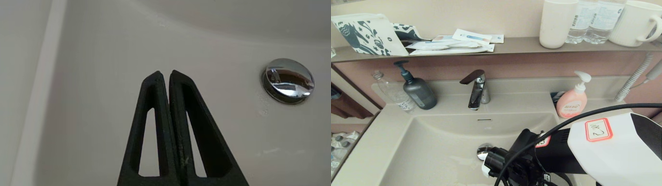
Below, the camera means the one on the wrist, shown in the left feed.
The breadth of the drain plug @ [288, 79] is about 6.8 cm.
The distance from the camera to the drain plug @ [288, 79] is 43.1 cm.
